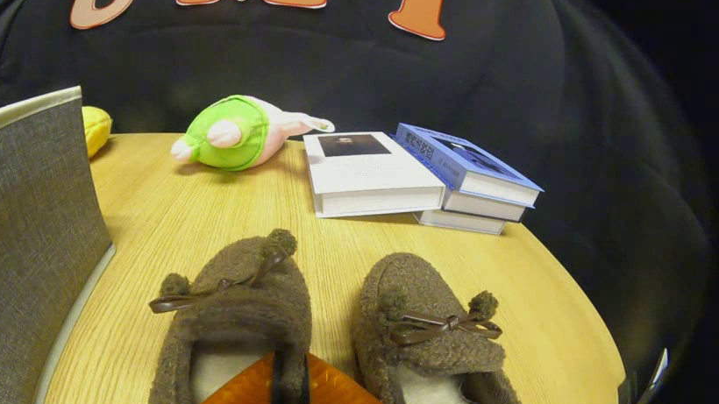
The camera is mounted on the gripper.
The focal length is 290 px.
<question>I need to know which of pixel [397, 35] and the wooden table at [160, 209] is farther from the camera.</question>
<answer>For pixel [397, 35] versus the wooden table at [160, 209], the deeper object is pixel [397, 35].</answer>
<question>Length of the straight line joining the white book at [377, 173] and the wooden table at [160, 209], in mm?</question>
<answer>The 3D distance between the white book at [377, 173] and the wooden table at [160, 209] comes to 271 millimetres.</answer>
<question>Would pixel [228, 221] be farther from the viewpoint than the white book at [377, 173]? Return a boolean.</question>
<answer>false</answer>
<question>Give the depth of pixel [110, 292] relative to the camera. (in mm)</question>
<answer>The range from the camera to pixel [110, 292] is 151 millimetres.</answer>
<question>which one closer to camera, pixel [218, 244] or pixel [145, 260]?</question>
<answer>Between pixel [218, 244] and pixel [145, 260], the one closer to the camera is pixel [145, 260].</answer>
